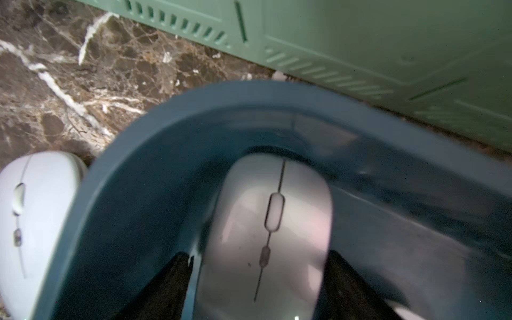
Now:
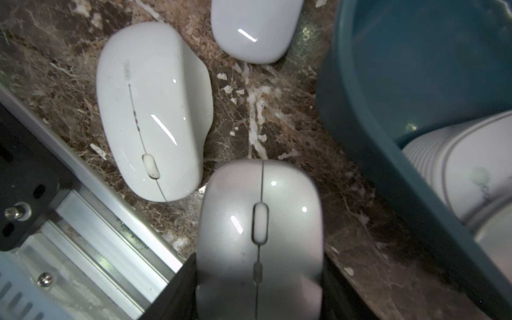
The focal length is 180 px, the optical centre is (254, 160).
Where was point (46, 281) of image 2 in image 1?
out of view
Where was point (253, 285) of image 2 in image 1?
moved
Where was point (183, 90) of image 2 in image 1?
out of view
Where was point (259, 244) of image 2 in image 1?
moved
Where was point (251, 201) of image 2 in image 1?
moved
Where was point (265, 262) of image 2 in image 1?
moved
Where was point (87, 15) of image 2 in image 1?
out of view
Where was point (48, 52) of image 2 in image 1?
out of view
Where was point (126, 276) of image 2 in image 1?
out of view
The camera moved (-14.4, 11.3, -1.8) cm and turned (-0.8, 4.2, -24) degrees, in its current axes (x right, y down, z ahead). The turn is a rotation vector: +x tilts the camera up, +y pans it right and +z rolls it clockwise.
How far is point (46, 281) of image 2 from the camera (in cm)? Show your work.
Match in image 1: out of view, so can't triangulate
Depth by eye ≈ 13.6 cm
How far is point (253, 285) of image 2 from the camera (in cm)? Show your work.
Match in image 1: it moved, so can't triangulate
Depth by eye ≈ 7.4 cm
